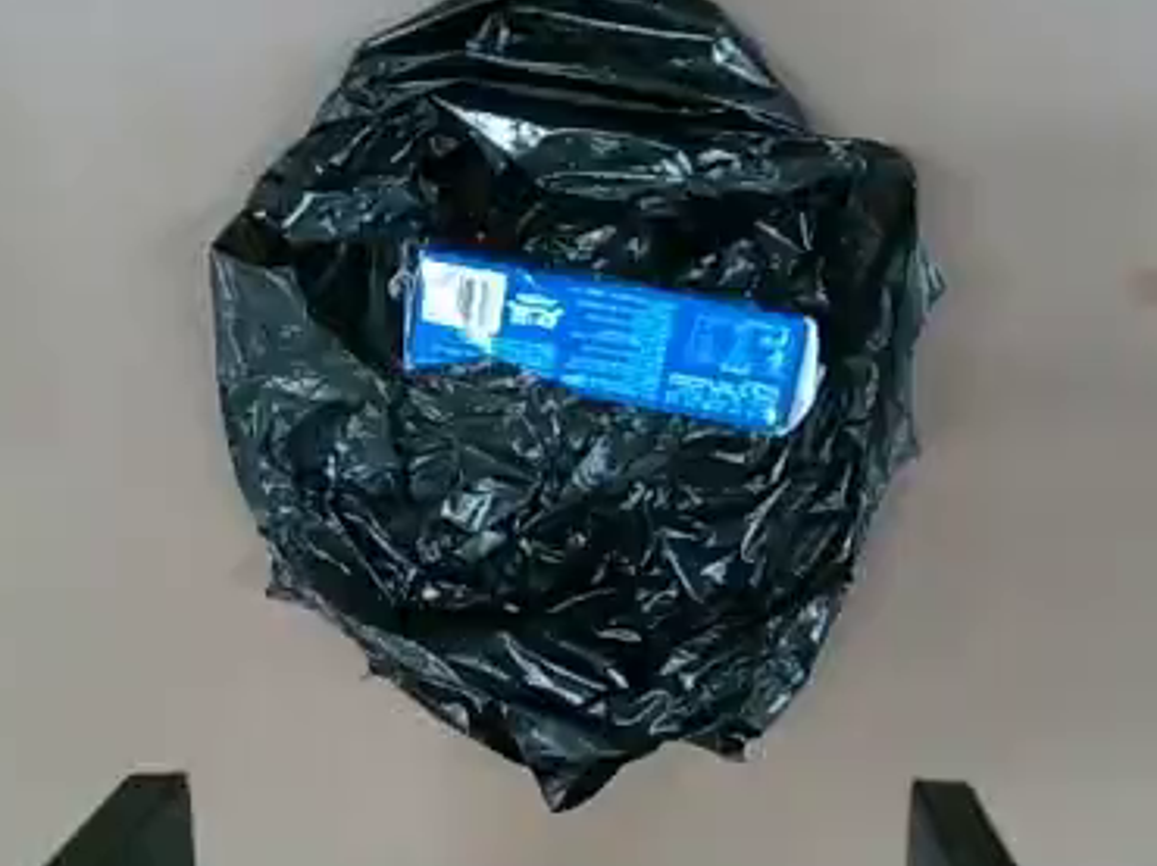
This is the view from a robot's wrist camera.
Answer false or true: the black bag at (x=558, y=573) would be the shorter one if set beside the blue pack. false
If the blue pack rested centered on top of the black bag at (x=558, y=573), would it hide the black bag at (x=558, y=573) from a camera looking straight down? no
